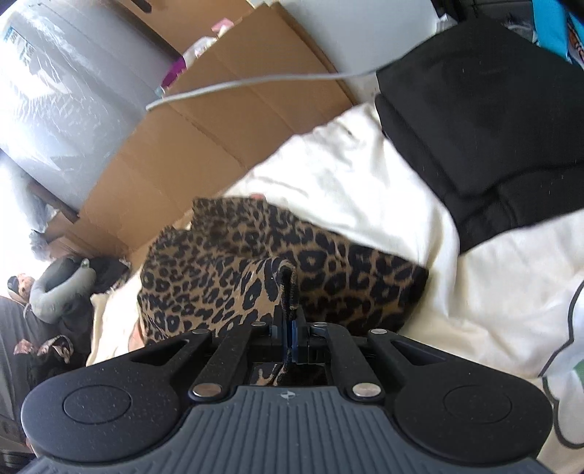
**The leopard-print garment at pixel <328, 269> is how far from the camera? Give it in cm. Leave out the unit.**
23.3

**Find the real distance, not the image one, between the white blanket at pixel <474, 291> and the leopard-print garment at pixel <328, 269>. Give it in cm. Leave out the unit.**
12.3

**depth of the white blanket at pixel <474, 291>
Give it in cm. Leave out the unit.**
15.4

**Order point <435, 182> and point <488, 160> by distance to the camera: which is closest?**
point <488, 160>

